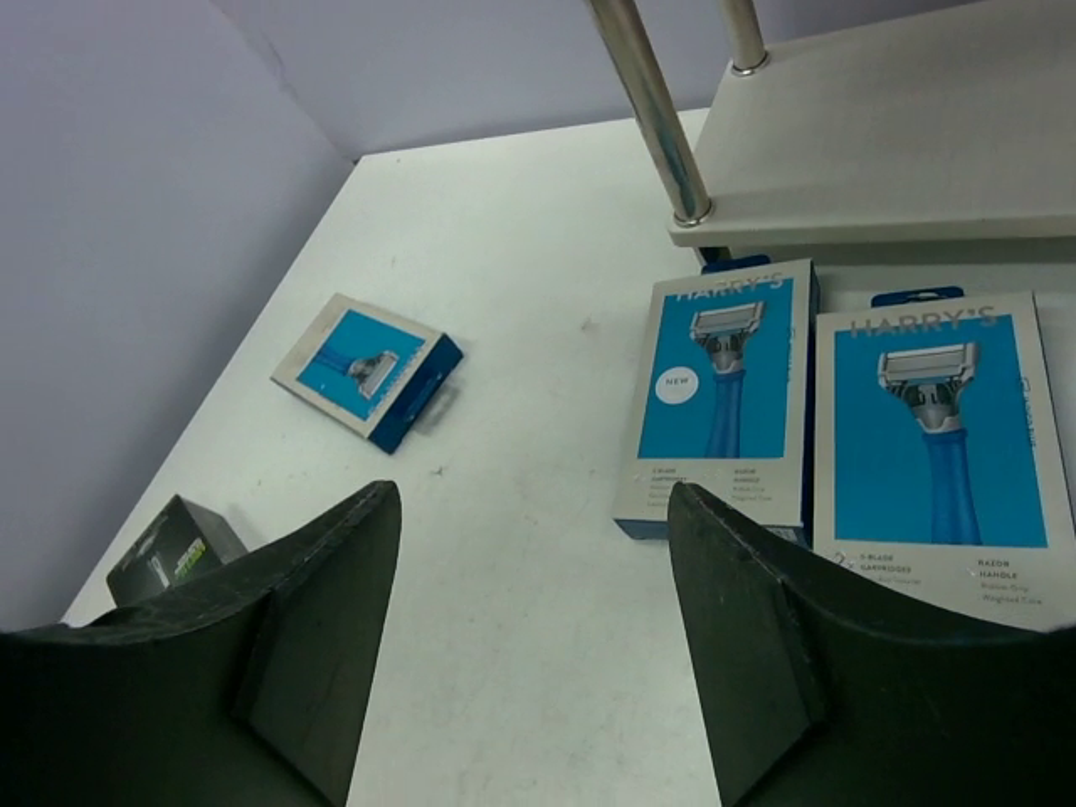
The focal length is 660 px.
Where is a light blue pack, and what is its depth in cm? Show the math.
Location: (718, 404)
Endpoints: (634, 395), (805, 402)
Size in the image = sqrt((805 - 634)**2 + (402 - 395)**2) = 171 px
Actual size ~ 10.9 cm
Depth = focal length * actual size / size in the image = 660 * 10.9 / 171 = 42.1 cm
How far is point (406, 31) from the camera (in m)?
0.700
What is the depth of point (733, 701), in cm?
9.8
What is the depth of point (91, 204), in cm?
70.3
